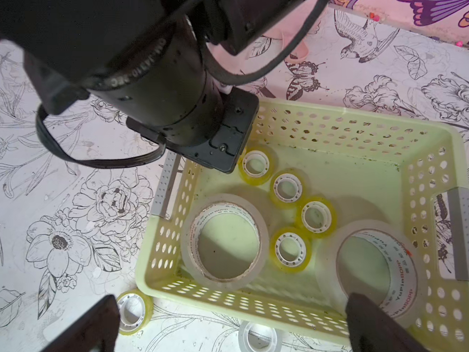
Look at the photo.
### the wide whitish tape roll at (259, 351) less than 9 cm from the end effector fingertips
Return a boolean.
false

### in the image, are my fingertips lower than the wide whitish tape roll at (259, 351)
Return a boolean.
false

